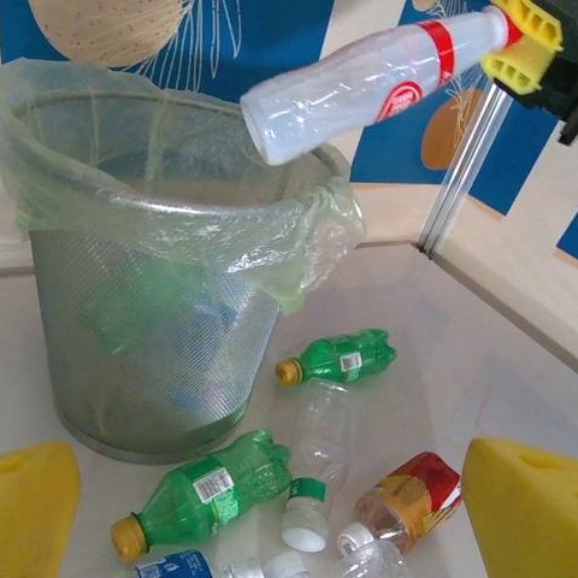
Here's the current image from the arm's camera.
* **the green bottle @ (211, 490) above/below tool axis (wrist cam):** Down 236 mm.
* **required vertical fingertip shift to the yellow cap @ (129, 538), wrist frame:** Down 246 mm.
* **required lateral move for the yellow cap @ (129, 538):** Left.
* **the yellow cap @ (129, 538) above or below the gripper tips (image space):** Below.
